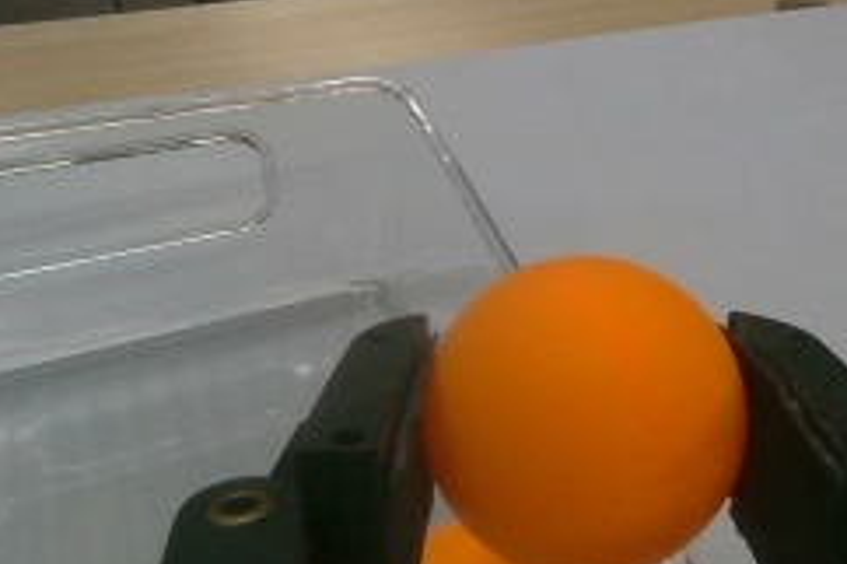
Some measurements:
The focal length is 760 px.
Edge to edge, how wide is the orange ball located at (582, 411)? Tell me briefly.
The estimated width of the orange ball located at (582, 411) is 33mm.
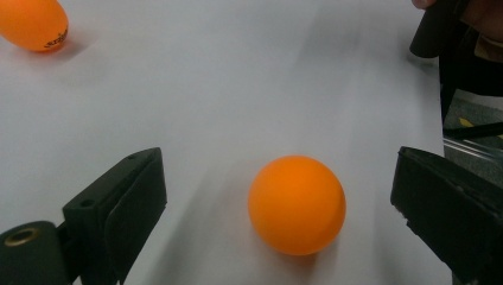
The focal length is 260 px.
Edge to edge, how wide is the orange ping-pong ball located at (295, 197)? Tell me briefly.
The estimated width of the orange ping-pong ball located at (295, 197) is 39mm.
